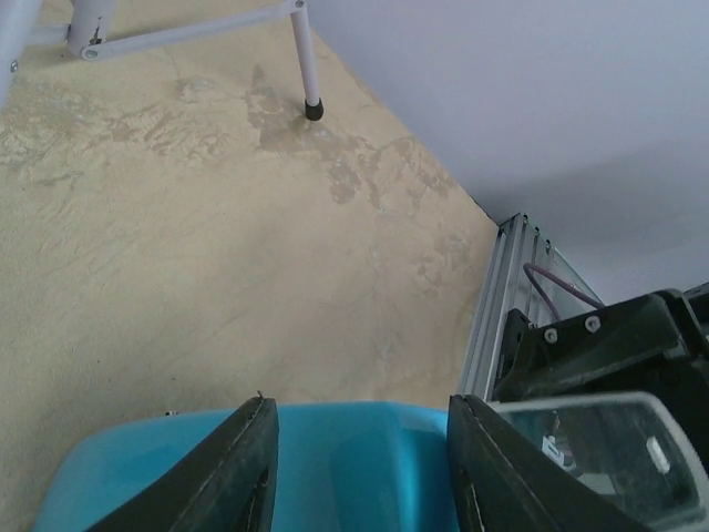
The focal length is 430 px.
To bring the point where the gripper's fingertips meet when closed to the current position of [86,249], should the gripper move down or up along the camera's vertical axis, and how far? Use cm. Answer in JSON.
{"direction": "up", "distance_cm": 4.4}

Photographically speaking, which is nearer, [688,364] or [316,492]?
[316,492]

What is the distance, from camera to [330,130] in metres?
0.479

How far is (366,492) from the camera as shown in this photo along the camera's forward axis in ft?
0.298

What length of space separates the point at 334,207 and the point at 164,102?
17.1 centimetres

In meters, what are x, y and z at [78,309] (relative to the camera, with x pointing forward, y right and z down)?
(0.243, -0.157, 0.024)

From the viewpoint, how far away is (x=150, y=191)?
1.002ft

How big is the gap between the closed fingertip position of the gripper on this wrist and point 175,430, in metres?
0.084

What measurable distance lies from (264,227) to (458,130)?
0.401 m

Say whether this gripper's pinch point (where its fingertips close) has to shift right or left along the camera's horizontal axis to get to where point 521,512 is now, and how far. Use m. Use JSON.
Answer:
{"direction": "right", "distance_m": 0.020}

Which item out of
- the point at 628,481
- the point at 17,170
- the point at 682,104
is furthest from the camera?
the point at 682,104

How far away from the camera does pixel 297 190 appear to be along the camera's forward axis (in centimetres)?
40.2

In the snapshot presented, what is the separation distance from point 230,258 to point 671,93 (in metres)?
0.559

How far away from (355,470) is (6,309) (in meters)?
0.223

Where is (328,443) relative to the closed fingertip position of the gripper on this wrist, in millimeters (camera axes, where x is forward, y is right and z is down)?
(6, -8, 7)

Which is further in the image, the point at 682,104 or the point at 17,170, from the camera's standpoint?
the point at 682,104

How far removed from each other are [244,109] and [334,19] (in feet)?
0.950

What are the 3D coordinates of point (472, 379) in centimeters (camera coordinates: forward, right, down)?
(43.5, 11.7, 11.3)

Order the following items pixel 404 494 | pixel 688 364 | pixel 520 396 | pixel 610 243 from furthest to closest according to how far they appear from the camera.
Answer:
1. pixel 610 243
2. pixel 688 364
3. pixel 520 396
4. pixel 404 494

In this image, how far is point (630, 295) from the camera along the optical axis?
72.7 centimetres

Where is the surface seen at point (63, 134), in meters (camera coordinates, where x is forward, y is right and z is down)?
(0.285, -0.194, -0.088)

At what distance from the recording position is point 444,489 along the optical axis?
3.69 inches

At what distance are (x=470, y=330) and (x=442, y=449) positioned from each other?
0.388 meters

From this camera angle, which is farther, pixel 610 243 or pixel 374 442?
pixel 610 243

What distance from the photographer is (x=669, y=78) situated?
0.514 m

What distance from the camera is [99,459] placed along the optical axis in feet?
0.559

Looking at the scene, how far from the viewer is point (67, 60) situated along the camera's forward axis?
31.2 centimetres
